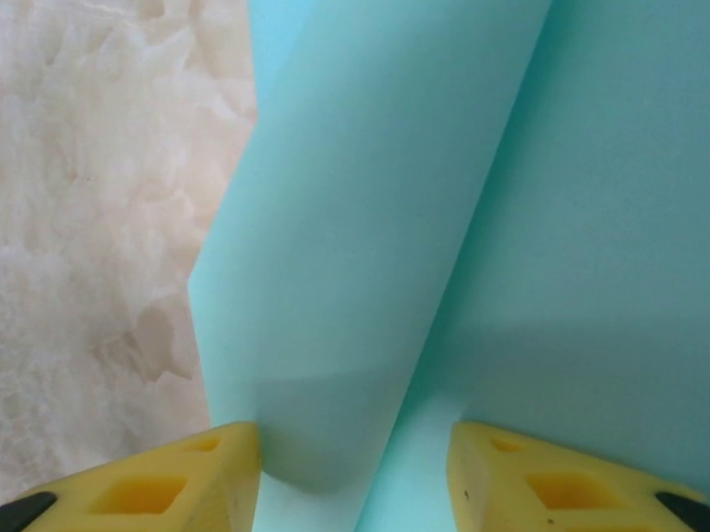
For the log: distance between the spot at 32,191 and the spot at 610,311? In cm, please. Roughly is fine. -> 24
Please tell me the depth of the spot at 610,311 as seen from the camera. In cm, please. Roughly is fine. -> 7
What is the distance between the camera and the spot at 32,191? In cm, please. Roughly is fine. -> 21
